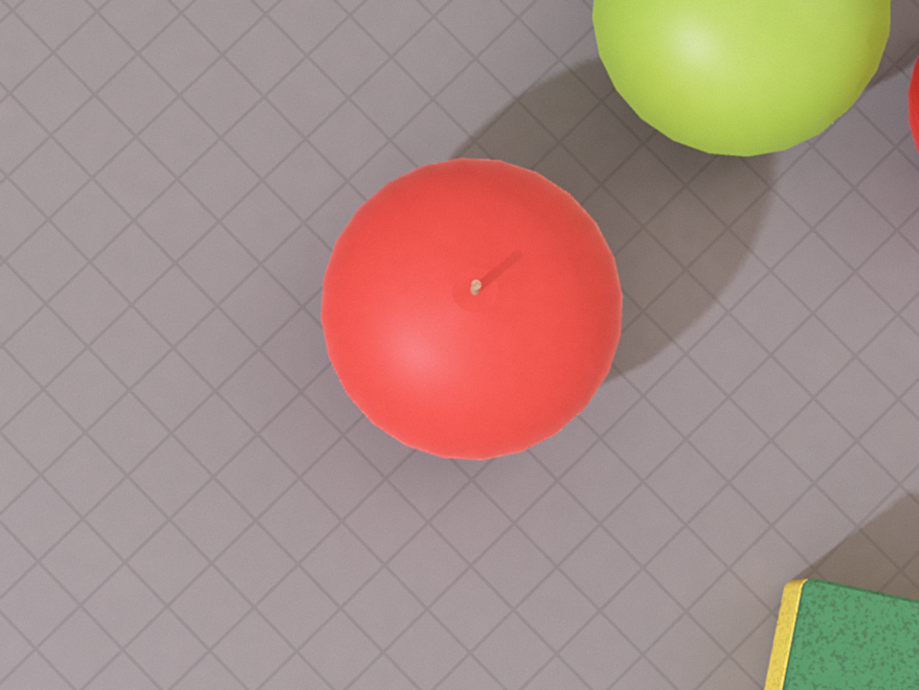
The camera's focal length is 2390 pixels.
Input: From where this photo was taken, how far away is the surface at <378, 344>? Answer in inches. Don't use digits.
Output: twenty-five inches
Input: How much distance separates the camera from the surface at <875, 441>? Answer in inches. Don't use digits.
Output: twenty-seven inches
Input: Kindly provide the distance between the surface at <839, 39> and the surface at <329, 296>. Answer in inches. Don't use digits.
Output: six inches
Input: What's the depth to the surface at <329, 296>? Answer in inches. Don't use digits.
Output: twenty-five inches
